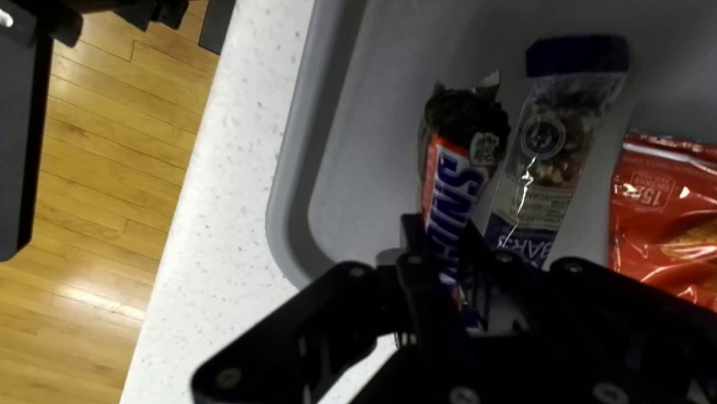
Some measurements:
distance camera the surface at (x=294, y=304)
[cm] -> 10.6 cm
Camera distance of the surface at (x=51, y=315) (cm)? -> 148.2 cm
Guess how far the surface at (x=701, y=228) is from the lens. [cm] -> 18.8 cm
